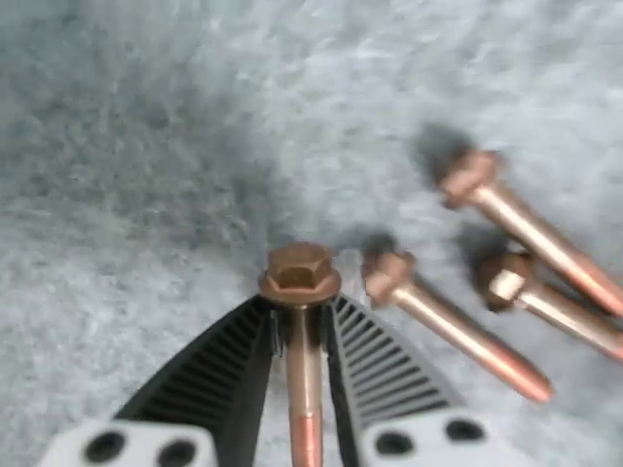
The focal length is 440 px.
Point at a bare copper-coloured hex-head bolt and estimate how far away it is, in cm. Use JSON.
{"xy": [390, 286], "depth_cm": 13.6}
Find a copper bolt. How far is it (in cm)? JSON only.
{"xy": [470, 184], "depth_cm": 12.8}
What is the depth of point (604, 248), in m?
0.142
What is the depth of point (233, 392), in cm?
9.2
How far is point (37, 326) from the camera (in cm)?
15.7
